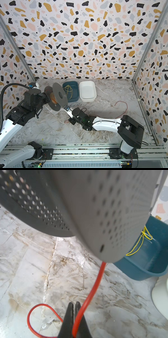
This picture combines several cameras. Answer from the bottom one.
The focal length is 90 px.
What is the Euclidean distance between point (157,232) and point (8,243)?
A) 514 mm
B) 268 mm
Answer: A)
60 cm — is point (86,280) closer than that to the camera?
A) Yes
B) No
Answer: A)
